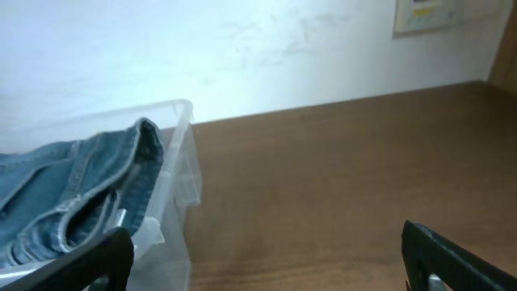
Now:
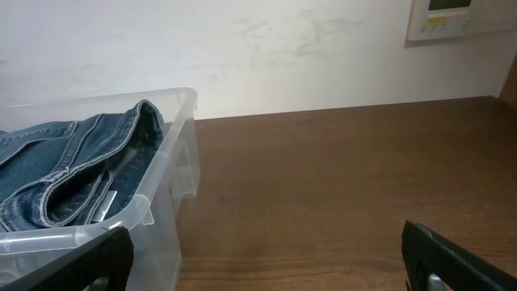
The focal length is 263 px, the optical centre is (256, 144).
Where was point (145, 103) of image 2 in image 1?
[143, 120]
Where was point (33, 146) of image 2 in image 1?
[41, 172]
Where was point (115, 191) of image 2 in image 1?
[124, 210]
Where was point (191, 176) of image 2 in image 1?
[193, 185]
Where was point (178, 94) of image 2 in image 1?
[174, 105]
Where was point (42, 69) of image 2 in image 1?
[36, 86]
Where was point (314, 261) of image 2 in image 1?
[315, 259]
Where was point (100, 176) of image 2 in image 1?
[108, 197]
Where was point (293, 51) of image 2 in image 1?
[283, 50]
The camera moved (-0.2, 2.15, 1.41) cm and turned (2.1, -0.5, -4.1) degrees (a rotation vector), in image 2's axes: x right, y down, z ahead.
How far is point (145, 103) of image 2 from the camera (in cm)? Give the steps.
In image 1: (143, 120)
Lens distortion: small
With the camera's turn undone = (143, 120) rotated by (-2.1, 0.5, 4.1) degrees = (148, 122)
Disparity in y = 122 − 103 = 19 px
Pixels from centre = 122 − 144 = -22 px
Depth = (focal length × move down − pixels from centre × move ahead) ÷ disparity = (263 × 2.15 − (-22) × 1.41) ÷ 19 = (565.45 − (-31.02)) ÷ 19 = 596.47 ÷ 19 = 31.4 cm
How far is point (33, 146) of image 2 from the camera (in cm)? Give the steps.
In image 1: (41, 172)
Lens distortion: small
With the camera's turn undone = (41, 172) rotated by (-2.1, 0.5, 4.1) degrees = (42, 166)
Disparity in y = 166 − 146 = 20 px
Pixels from centre = 166 − 144 = 22 px
Depth = (focal length × move down − pixels from centre × move ahead) ÷ disparity = (263 × 2.15 − 22 × 1.41) ÷ 20 = (565.45 − 31.02) ÷ 20 = 534.43 ÷ 20 = 26.7 cm
